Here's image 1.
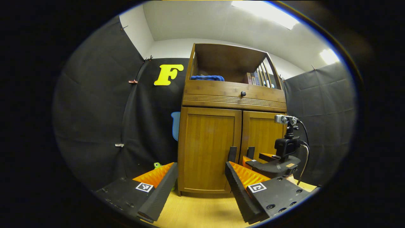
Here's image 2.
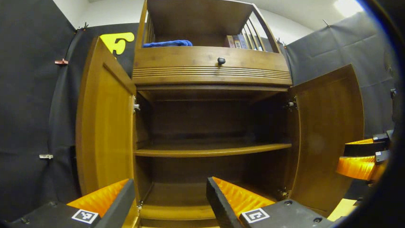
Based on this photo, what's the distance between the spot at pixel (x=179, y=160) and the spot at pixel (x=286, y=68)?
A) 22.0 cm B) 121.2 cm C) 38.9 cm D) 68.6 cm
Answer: D)
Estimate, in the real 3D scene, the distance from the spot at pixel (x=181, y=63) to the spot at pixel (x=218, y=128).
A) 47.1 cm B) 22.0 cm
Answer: A)
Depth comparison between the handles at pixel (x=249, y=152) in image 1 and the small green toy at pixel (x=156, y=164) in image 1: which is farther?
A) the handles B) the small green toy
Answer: B)
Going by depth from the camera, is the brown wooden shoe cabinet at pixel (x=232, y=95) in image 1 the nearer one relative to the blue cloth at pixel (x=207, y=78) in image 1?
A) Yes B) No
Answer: A)
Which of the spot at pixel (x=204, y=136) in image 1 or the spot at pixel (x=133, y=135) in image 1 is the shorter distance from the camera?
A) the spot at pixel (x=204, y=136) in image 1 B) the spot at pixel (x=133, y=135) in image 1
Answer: A)
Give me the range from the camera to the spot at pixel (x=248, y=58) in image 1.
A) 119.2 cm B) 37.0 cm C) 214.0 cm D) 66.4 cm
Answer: D)
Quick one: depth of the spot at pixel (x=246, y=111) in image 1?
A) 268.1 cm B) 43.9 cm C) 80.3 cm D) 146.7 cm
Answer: B)
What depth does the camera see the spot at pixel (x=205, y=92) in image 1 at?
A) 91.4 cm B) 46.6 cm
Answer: B)
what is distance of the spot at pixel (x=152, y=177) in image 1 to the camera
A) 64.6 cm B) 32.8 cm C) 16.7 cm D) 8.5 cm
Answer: D)
